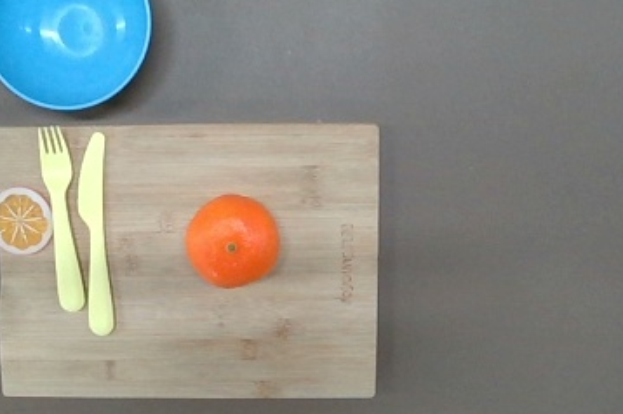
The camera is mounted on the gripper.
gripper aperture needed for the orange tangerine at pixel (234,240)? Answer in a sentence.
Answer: I'd put it at 7.3 cm.
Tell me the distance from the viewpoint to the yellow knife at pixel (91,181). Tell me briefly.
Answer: Approximately 56.5 cm.
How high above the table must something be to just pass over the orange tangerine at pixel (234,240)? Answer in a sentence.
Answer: It reaches 7.1 cm.
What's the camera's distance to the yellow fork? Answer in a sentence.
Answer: Its depth is about 56.1 cm.
